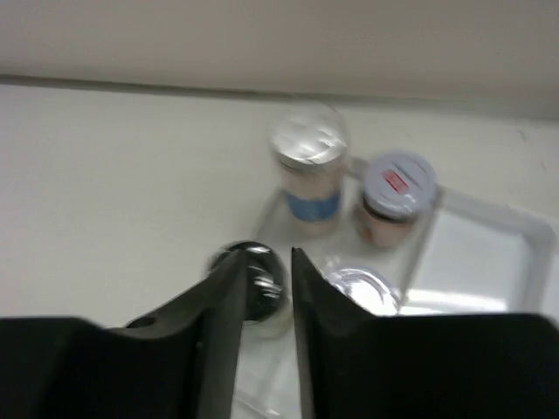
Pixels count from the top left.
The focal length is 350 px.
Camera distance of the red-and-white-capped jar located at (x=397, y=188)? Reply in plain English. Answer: Looks like 27.5 cm.
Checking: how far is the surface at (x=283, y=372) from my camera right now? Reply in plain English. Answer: It's 31.4 cm away.
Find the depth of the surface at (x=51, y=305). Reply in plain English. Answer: About 37.2 cm from the camera.
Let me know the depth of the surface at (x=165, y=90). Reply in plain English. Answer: Around 48.7 cm.
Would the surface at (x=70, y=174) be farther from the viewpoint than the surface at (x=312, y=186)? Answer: Yes.
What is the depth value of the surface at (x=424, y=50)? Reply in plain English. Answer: 38.7 cm or so.
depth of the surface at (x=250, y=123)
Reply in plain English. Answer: Estimated at 44.4 cm.
